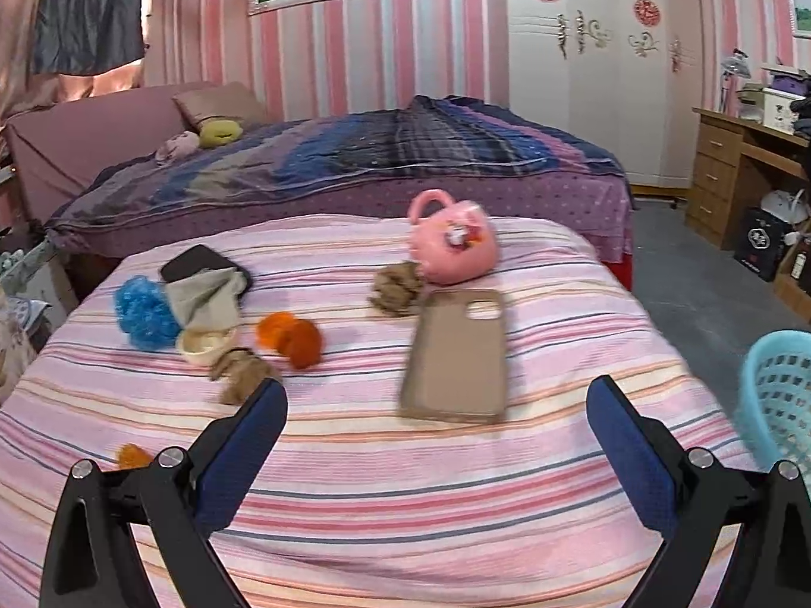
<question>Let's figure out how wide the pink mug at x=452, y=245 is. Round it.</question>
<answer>around 8 centimetres</answer>
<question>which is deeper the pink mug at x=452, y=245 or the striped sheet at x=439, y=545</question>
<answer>the pink mug</answer>
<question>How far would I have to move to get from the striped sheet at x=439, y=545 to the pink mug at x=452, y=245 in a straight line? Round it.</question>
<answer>around 25 centimetres</answer>
